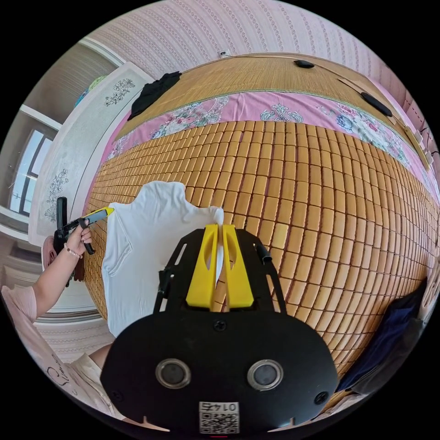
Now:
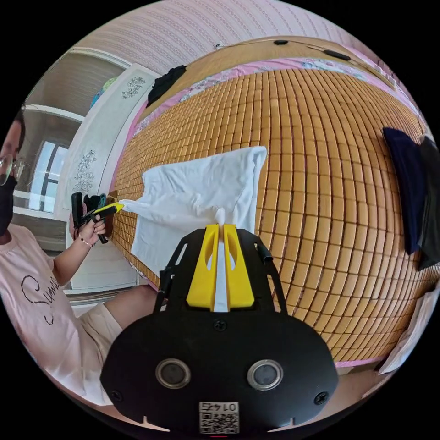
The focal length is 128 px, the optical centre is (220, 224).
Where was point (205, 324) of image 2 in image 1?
on the gripper
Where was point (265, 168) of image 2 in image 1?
hidden
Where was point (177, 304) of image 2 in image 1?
on the gripper
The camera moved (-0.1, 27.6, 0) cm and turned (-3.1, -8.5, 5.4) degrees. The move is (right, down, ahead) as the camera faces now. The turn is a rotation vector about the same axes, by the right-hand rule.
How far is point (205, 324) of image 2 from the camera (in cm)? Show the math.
Same point in image 1: it moves with the camera, so can't triangulate
Depth by eye ≈ 4.4 cm
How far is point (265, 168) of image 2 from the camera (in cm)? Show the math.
Same point in image 1: hidden, so can't triangulate
Depth by eye ≈ 22.5 cm
